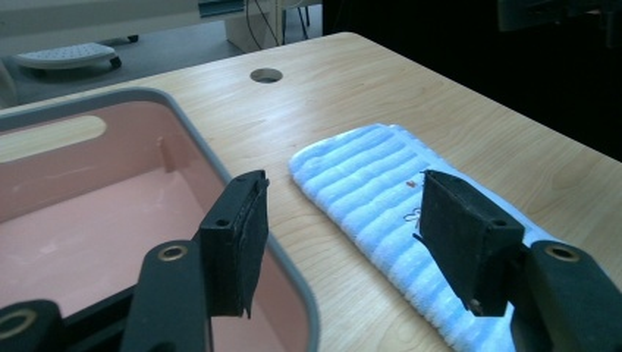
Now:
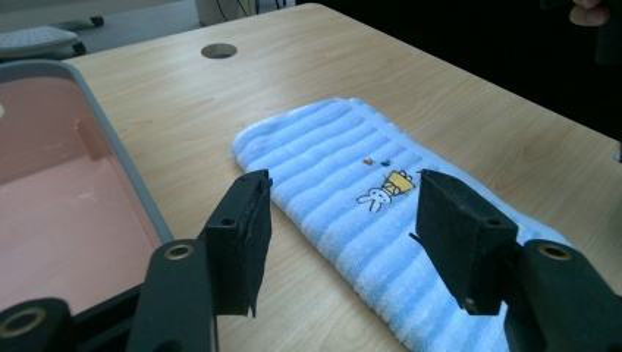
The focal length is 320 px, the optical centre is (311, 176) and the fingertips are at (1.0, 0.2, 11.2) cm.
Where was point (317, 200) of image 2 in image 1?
[369, 216]
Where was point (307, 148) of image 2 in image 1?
[356, 170]
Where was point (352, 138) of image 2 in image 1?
[395, 161]
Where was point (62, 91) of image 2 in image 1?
[155, 113]
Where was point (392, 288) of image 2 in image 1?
[442, 297]
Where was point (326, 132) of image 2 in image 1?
[371, 155]
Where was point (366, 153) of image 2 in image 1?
[408, 175]
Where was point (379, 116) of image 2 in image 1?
[417, 142]
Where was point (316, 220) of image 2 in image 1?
[370, 234]
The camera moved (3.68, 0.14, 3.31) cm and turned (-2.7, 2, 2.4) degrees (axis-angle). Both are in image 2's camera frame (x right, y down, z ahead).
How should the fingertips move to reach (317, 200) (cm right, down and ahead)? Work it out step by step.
Same point in image 1: (369, 216)
Lens distortion: small
With the camera's turn undone = (369, 216) rotated by (2.7, -2, -2.4) degrees = (359, 198)
Shift in x = 359 - 317 = 42 px
Pixels from centre = 359 - 311 = 48 px
Depth = (focal length × move right - pixels from centre × move ahead) / shift = (320 × 3.68 - 48 × 3.31) / 42 = (1177.6 - 158.88) / 42 = 1018.72 / 42 = 24.3 cm
Right of the camera = (x - centre x) × depth / focal length = (317 - 311) × 24.3 / 320 = 0.5 cm
Down from the camera = (y - centre y) × depth / focal length = (200 - 176) × 24.3 / 320 = 1.8 cm
From the fingertips = (right, down, depth) - fingertips = (0.5, 1.8, 24.3) - (1.0, 0.2, 11.2) = (-0.5, 1.6, 13.1) cm
Between the fingers? no
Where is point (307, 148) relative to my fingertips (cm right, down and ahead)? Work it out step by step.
Same point in image 1: (356, 170)
Lens distortion: small
With the camera's turn undone = (356, 170) rotated by (2.7, -2, -2.4) degrees = (344, 153)
Shift in x = 344 - 307 = 37 px
Pixels from centre = 344 - 311 = 33 px
Depth = (focal length × move right - pixels from centre × move ahead) / shift = (320 × 3.68 - 33 × 3.31) / 37 = (1177.6 - 109.23) / 37 = 1068.37 / 37 = 28.9 cm
Right of the camera = (x - centre x) × depth / focal length = (307 - 311) × 28.9 / 320 = -0.4 cm
Down from the camera = (y - centre y) × depth / focal length = (148 - 176) × 28.9 / 320 = -2.5 cm
From the fingertips = (right, down, depth) - fingertips = (-0.4, -2.5, 28.9) - (1.0, 0.2, 11.2) = (-1.4, -2.7, 17.7) cm
Between the fingers? no
